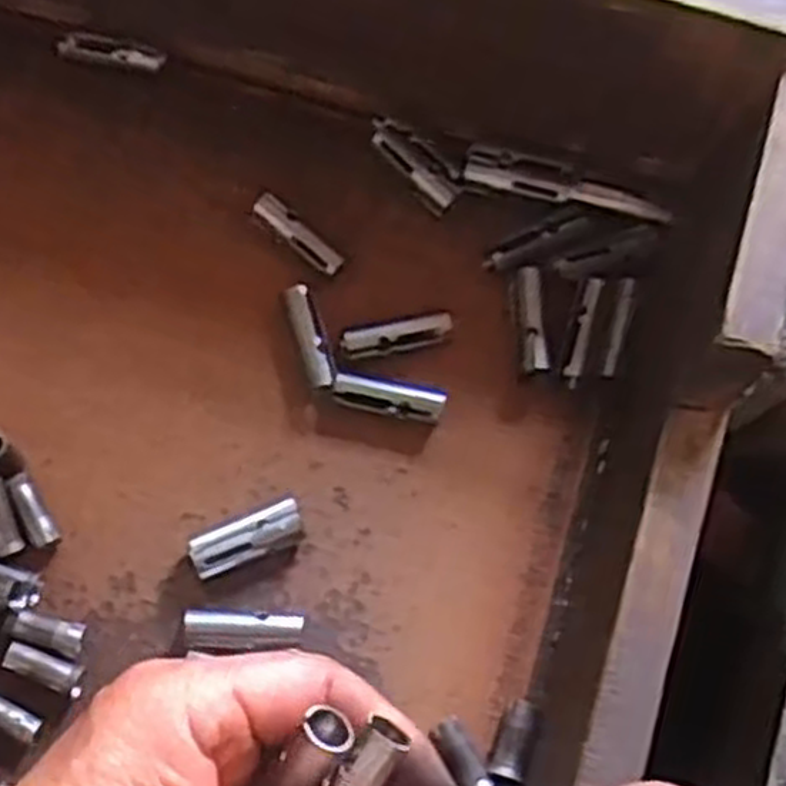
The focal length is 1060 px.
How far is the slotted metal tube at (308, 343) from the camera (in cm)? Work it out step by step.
Edges: (293, 285), (326, 389)
True span ≈ 3.6 cm
Apparent span = √((326 − 293)² + (389 − 285)²) = 109 px
Distance from the camera = focal length × true span / apparent span = 1060 × 3.6 / 109 = 35.0 cm
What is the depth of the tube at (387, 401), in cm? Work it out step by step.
Edges: (330, 385), (444, 409)
True span ≈ 3.9 cm
Apparent span = √((444 − 330)² + (409 − 385)²) = 116 px
Distance from the camera = focal length × true span / apparent span = 1060 × 3.9 / 116 = 35.6 cm
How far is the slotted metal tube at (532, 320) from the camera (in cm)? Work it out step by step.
Edges: (525, 266), (536, 374)
True span ≈ 3.6 cm
Apparent span = √((536 − 525)² + (374 − 266)²) = 109 px
Distance from the camera = focal length × true span / apparent span = 1060 × 3.6 / 109 = 35.0 cm
